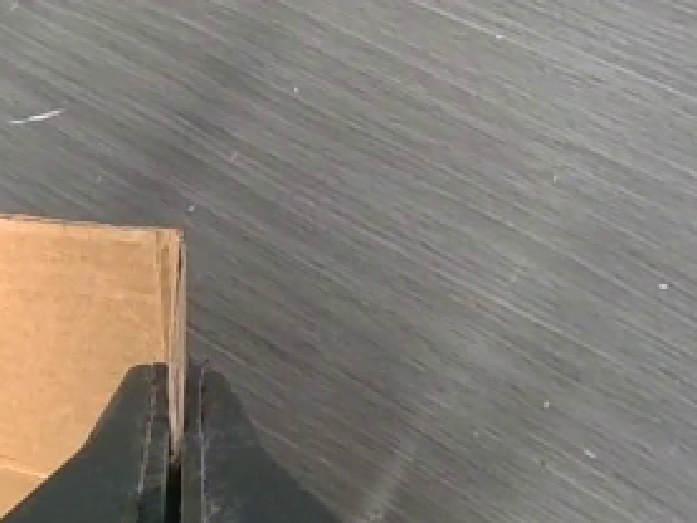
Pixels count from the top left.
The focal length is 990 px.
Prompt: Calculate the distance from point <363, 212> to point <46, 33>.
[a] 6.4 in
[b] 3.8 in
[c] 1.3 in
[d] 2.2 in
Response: [a]

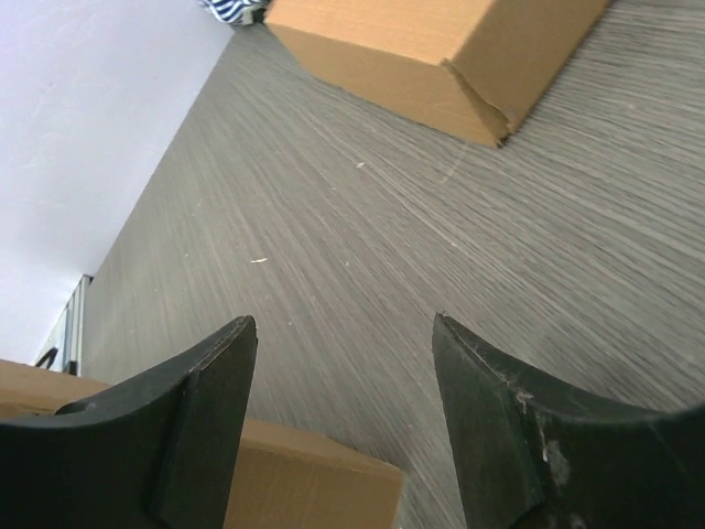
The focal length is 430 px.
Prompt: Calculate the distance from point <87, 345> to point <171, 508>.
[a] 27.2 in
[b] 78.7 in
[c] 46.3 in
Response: [a]

